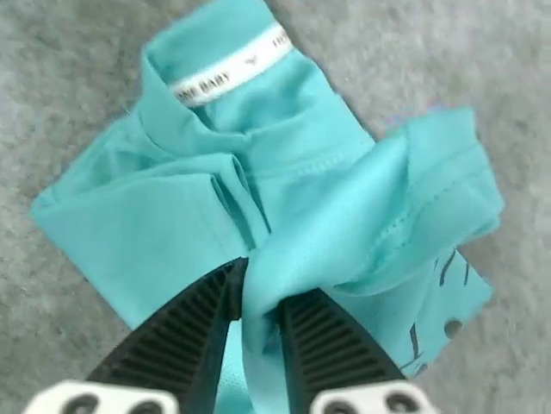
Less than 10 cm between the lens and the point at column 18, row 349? no
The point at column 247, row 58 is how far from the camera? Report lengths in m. 0.165 m
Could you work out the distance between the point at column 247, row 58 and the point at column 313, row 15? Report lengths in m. 0.035 m
